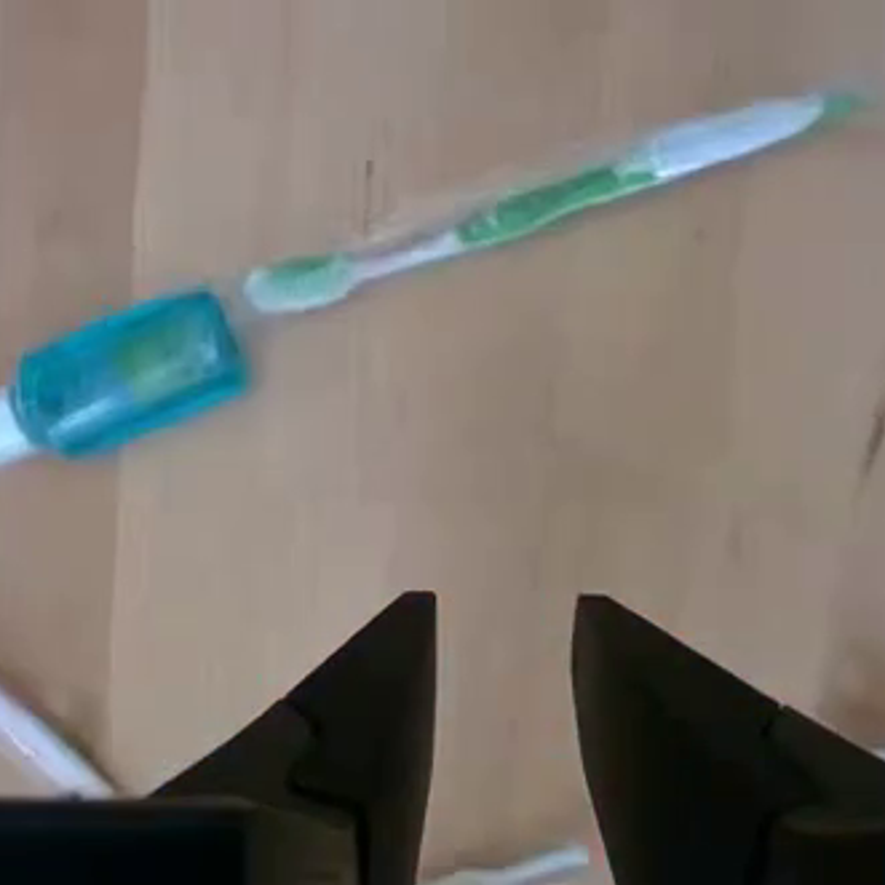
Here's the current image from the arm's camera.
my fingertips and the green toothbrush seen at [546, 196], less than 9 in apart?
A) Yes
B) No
A
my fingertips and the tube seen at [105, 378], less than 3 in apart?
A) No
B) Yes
A
